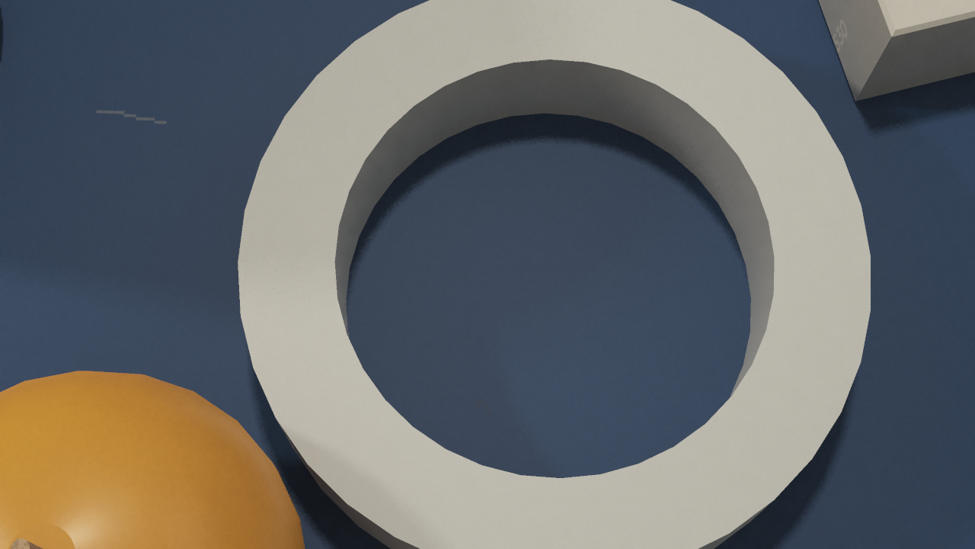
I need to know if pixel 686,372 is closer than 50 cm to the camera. yes
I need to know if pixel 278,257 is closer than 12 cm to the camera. no
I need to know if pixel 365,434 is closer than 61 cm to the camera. yes
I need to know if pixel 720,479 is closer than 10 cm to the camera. no
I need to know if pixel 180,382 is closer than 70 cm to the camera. yes
